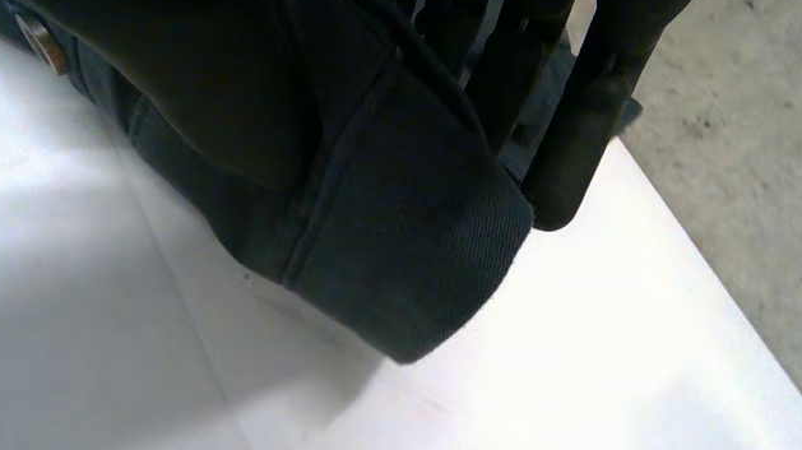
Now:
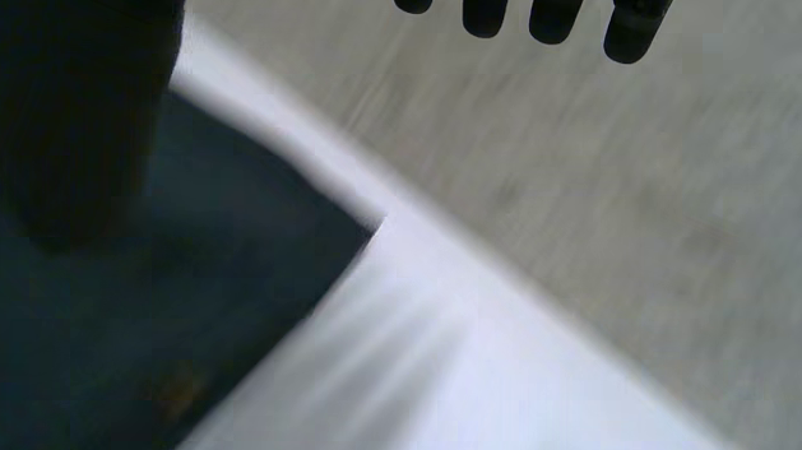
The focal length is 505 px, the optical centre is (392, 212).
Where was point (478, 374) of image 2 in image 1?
[639, 277]
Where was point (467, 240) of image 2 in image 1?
[637, 162]
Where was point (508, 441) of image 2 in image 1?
[659, 342]
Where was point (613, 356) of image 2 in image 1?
[753, 325]
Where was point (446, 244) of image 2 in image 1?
[620, 157]
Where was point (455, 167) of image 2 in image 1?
[653, 83]
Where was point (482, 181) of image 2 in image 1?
[678, 106]
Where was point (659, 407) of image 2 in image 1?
[789, 388]
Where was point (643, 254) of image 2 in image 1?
out of view
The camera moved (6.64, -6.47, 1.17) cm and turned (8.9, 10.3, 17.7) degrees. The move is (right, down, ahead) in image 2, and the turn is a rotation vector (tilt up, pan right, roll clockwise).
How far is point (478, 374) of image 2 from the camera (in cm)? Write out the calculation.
Same point in image 1: (639, 277)
Lens distortion: small
Without the rotation = (639, 277) rotated by (-8.9, -10.3, -17.7) degrees = (558, 288)
Disparity in y = 288 − 374 = -86 px
Pixels from centre = 288 − 212 = 76 px
Depth = (focal length × move down − pixels from centre × move ahead) / disparity = (505 × (-6.47) − 76 × 1.17) / (-86) = (-3267.35 − 88.92) / (-86) = -3356.27 / (-86) = 39.0 cm
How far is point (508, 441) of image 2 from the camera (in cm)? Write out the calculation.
Same point in image 1: (659, 342)
Lens distortion: small
Without the rotation = (659, 342) rotated by (-8.9, -10.3, -17.7) degrees = (597, 342)
Disparity in y = 342 − 441 = -99 px
Pixels from centre = 342 − 212 = 130 px
Depth = (focal length × move down − pixels from centre × move ahead) / disparity = (505 × (-6.47) − 130 × 1.17) / (-99) = (-3267.35 − 152.1) / (-99) = -3419.45 / (-99) = 34.5 cm
